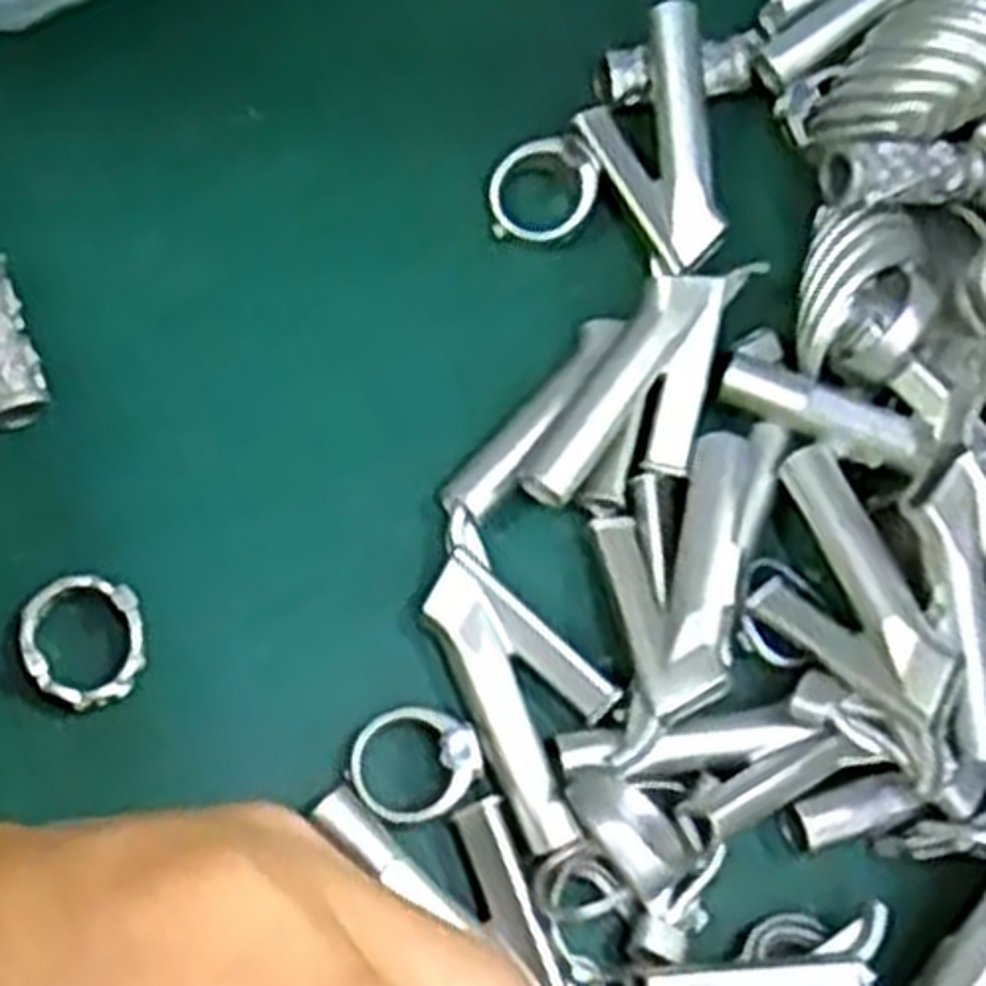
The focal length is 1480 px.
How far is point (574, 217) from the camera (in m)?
0.30
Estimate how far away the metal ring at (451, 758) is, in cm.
26.2
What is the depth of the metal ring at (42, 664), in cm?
26.4
